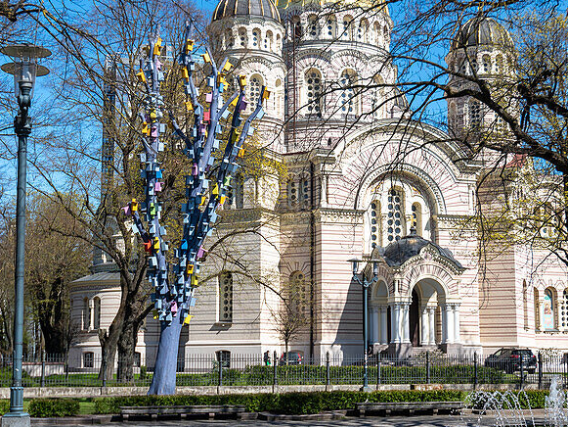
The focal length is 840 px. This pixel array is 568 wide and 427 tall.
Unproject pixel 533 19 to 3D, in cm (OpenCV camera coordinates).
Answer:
(793, -617, 2646)

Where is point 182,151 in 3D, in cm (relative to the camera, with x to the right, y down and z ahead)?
(-309, -189, 2571)

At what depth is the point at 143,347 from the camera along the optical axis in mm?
45363

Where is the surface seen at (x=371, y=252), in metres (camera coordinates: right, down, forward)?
(4.29, 1.90, 41.36)

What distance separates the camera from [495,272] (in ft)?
141

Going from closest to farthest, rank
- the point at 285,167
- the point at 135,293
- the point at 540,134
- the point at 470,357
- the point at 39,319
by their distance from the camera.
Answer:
1. the point at 540,134
2. the point at 135,293
3. the point at 285,167
4. the point at 470,357
5. the point at 39,319

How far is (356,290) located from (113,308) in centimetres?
1346

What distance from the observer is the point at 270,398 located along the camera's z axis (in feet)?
71.5

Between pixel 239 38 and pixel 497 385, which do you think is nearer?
pixel 497 385

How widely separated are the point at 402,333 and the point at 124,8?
3133 cm

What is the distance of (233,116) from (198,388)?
970cm

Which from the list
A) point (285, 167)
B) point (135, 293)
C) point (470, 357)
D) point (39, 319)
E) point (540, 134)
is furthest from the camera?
point (39, 319)

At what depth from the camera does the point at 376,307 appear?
41044mm

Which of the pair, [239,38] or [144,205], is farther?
[239,38]

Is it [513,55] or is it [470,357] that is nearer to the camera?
[513,55]

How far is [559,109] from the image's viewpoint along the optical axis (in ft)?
45.1

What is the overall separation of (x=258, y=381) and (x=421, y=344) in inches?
501

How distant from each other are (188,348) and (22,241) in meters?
30.9

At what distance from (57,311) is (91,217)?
2468 cm

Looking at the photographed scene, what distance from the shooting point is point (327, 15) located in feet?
42.0

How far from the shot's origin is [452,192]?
43.1 meters

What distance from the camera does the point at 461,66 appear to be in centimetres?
1517

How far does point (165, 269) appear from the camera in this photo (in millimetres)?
22249
